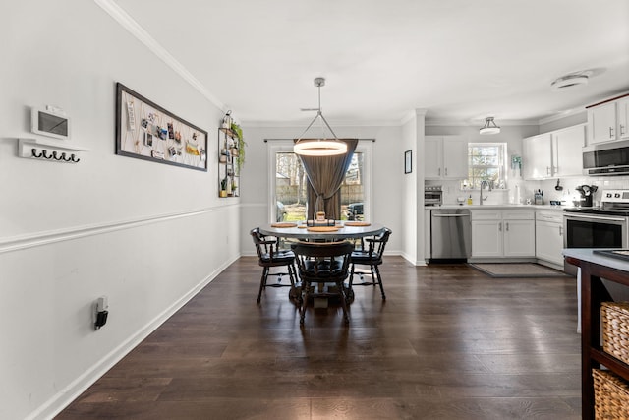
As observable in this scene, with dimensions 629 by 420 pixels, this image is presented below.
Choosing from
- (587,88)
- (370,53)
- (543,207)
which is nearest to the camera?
(370,53)

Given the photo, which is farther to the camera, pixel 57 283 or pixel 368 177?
pixel 368 177

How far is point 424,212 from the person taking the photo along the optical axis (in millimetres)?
5133

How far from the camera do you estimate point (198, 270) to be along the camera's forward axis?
374 cm

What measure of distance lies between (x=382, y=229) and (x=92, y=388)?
262 centimetres

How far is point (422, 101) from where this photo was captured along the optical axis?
4547 millimetres

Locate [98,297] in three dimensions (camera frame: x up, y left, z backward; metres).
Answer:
(-0.56, 1.39, -2.01)

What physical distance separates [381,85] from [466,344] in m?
2.96

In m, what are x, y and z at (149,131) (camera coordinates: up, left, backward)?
(0.66, 1.39, -2.63)

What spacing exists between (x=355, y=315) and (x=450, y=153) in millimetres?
3691

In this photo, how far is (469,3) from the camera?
2213 mm

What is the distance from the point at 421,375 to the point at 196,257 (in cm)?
272

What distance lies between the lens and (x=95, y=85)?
200cm

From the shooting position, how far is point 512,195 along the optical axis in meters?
5.73

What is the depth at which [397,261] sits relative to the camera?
17.7ft

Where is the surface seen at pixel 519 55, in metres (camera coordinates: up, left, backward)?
(1.51, -2.01, -3.06)

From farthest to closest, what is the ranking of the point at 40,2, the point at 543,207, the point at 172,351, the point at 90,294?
the point at 543,207
the point at 172,351
the point at 90,294
the point at 40,2

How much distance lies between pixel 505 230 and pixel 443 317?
299 centimetres

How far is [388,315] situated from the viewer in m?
2.99

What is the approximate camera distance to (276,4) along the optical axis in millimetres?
2207

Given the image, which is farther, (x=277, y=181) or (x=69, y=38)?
(x=277, y=181)

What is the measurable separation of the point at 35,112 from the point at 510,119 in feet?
21.1

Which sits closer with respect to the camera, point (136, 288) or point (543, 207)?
point (136, 288)
